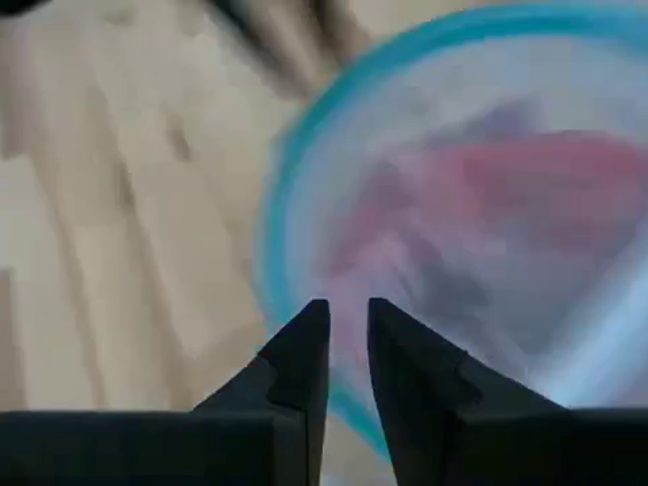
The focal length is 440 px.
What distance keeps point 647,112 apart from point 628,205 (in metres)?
0.053

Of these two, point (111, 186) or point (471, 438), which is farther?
point (111, 186)

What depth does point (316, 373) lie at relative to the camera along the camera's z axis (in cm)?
6.9

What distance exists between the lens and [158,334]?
0.222m

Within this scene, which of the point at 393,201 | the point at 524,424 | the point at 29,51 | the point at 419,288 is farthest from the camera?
the point at 29,51

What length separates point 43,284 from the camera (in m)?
0.252

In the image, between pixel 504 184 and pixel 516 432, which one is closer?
pixel 516 432

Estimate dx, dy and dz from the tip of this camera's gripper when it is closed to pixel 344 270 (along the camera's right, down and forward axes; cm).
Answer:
(0.3, -0.6, 10.3)

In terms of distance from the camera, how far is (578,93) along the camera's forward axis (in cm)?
22.6

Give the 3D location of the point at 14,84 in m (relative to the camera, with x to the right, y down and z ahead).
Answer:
(-0.251, -0.128, 0.345)

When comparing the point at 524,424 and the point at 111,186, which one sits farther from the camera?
the point at 111,186

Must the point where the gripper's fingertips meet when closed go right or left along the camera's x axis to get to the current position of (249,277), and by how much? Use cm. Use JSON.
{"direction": "left", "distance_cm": 4.6}

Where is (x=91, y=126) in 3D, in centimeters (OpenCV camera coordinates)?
(-16.3, -8.2, 30.1)

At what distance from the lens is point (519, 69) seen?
24.0 centimetres

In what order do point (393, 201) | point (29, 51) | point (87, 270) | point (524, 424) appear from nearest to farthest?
point (524, 424)
point (393, 201)
point (87, 270)
point (29, 51)

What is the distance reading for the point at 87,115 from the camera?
307 mm

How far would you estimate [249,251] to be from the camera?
231mm

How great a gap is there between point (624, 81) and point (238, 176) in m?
0.207

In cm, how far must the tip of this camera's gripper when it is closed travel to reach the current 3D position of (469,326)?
9.7

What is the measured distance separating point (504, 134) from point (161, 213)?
0.633ft

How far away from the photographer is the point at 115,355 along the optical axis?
0.222 meters

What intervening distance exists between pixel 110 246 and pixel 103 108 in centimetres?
11.5

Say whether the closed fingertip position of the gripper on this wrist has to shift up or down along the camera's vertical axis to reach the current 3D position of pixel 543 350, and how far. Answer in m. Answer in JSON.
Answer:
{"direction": "down", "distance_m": 0.024}

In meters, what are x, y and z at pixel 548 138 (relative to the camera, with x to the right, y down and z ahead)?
(0.110, -0.051, 0.219)

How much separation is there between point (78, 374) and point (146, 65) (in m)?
0.219

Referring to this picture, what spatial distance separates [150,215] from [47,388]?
0.350 ft

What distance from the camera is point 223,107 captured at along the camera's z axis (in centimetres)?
28.0
